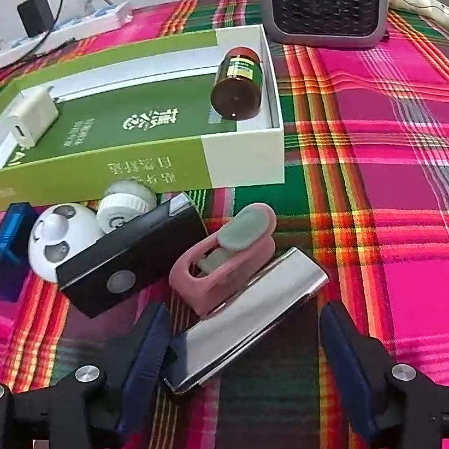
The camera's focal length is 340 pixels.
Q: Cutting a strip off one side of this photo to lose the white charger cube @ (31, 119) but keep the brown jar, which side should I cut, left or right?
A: Left.
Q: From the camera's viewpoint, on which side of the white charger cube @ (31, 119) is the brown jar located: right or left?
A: Right.
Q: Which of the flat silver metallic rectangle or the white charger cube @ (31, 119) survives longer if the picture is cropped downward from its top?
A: The flat silver metallic rectangle.
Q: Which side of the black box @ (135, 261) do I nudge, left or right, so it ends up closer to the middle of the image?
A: Left.
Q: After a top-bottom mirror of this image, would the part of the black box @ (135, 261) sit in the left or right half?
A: Left.
